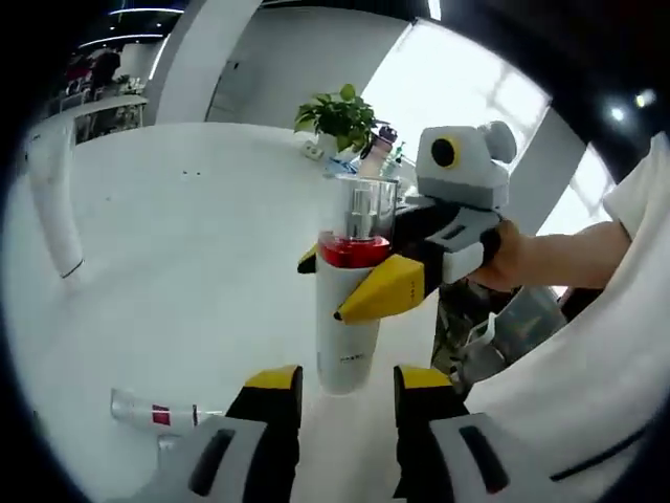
**Question:** Along the viewing direction, how far away is the white table near column 188, row 240?
A: 0.04 m
B: 0.07 m
C: 0.14 m
D: 0.26 m
**Answer:** D

**Question:** Find the depth of the white pump bottle near column 348, row 335.
A: 0.13 m
B: 0.03 m
C: 0.05 m
D: 0.08 m
**Answer:** A

**Question:** The potted plant near column 339, row 114 — depth?
A: 1.37 m
B: 0.72 m
**Answer:** B

**Question:** Identify whichever of point column 406, row 147 and point column 305, row 150 lies farther from the camera.
A: point column 305, row 150
B: point column 406, row 147
**Answer:** B

**Question:** Depth estimate for point column 236, row 180, please.
A: 0.86 m
B: 0.43 m
**Answer:** B

**Question:** Determine the distance from the white pump bottle near column 348, row 335 to the white table near column 188, row 240.
A: 0.48 m
B: 0.27 m
**Answer:** B

**Question:** What's the camera depth reading for point column 445, row 113?
A: 3.50 m
B: 0.78 m
C: 1.65 m
D: 7.41 m
**Answer:** C

**Question:** Along the viewing direction, how far away is point column 469, row 358?
A: 0.57 m
B: 0.93 m
C: 0.35 m
D: 0.22 m
**Answer:** B

